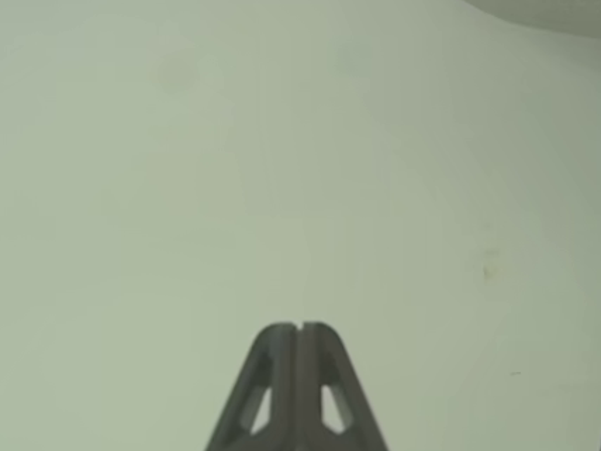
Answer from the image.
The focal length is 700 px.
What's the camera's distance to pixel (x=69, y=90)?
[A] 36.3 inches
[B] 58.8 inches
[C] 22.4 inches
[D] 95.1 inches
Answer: C
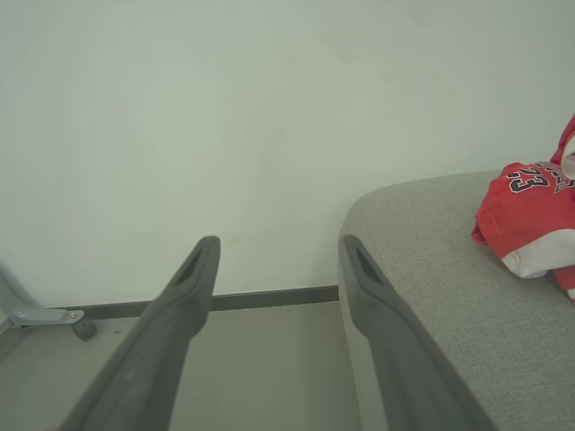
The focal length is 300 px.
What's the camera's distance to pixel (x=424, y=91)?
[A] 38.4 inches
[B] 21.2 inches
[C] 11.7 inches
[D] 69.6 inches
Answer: B
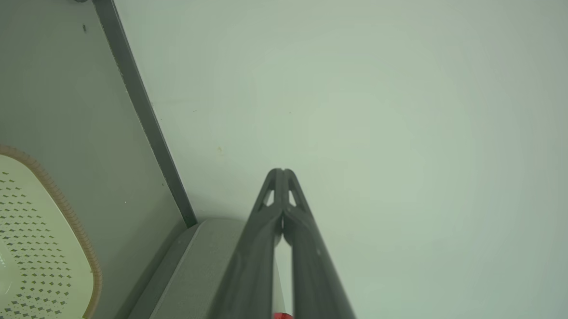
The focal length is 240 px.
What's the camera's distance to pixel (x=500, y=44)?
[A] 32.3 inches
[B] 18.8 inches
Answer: B
